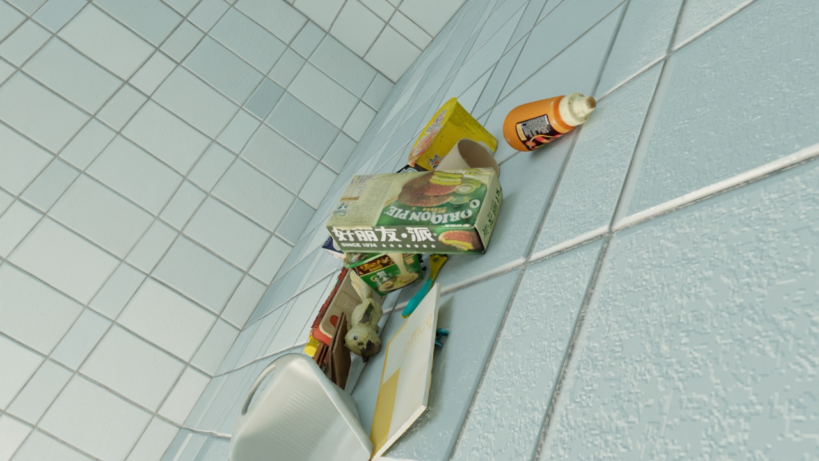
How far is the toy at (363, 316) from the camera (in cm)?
95.4
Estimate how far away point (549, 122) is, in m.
0.756
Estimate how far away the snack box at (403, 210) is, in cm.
85.1
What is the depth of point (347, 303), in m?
1.024
